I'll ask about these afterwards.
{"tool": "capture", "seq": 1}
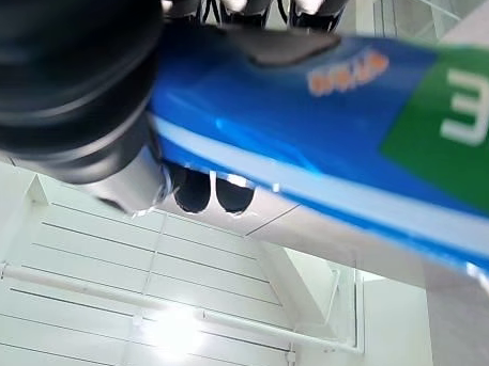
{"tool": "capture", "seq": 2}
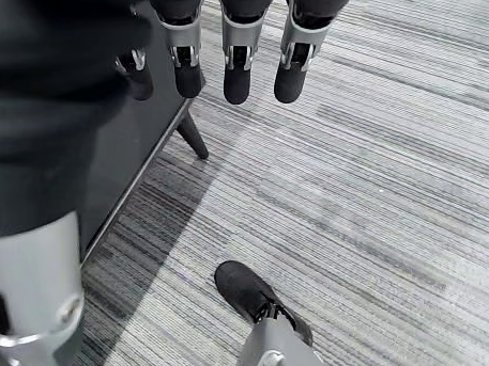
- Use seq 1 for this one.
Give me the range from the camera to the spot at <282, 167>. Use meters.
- around 0.089 m
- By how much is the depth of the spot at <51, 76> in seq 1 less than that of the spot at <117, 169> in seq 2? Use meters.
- 0.333 m
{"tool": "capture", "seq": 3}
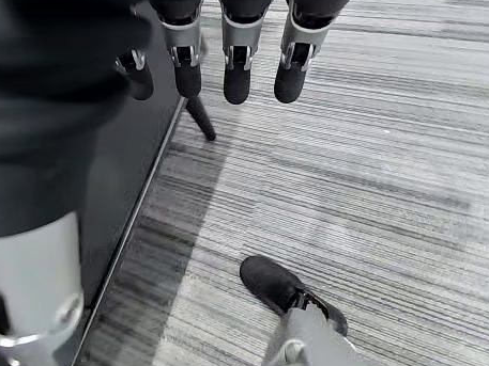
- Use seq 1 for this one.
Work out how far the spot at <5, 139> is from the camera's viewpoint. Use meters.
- around 0.080 m
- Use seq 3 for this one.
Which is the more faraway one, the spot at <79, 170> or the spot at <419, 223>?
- the spot at <419, 223>
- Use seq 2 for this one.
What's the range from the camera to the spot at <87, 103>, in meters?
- around 0.064 m
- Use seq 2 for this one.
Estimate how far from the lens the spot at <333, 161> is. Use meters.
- around 0.647 m
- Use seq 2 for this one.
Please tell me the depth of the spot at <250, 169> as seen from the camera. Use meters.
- around 0.665 m
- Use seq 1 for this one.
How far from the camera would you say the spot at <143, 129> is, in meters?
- around 0.102 m
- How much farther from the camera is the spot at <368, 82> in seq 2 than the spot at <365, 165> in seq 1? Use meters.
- 0.610 m
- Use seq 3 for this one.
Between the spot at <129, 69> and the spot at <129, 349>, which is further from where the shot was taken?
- the spot at <129, 349>
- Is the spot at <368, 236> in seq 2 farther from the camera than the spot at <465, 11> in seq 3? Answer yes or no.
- no
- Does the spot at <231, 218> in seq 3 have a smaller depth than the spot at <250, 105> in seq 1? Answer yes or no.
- no
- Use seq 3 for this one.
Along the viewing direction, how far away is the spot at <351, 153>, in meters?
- around 0.643 m
